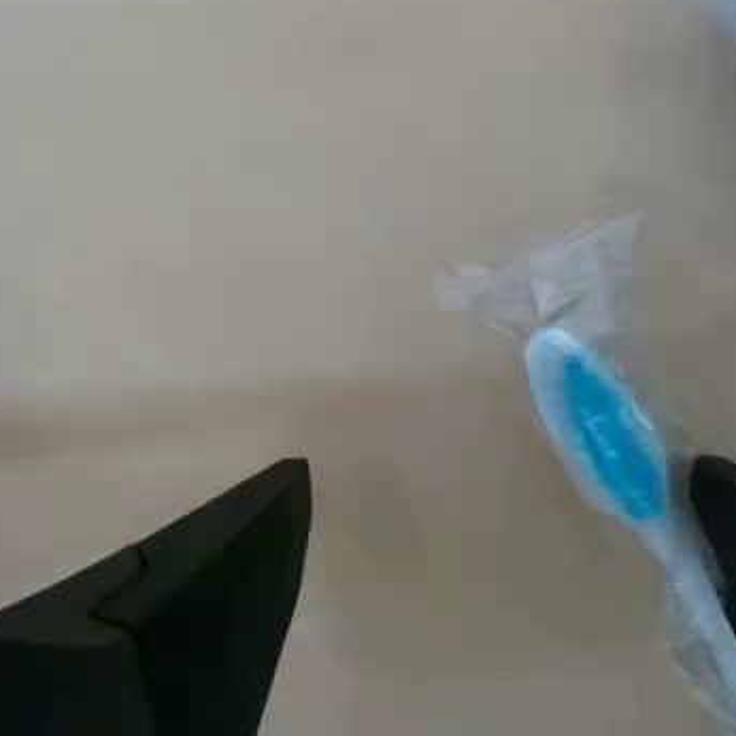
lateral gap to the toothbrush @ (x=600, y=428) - right by 0.6 inches
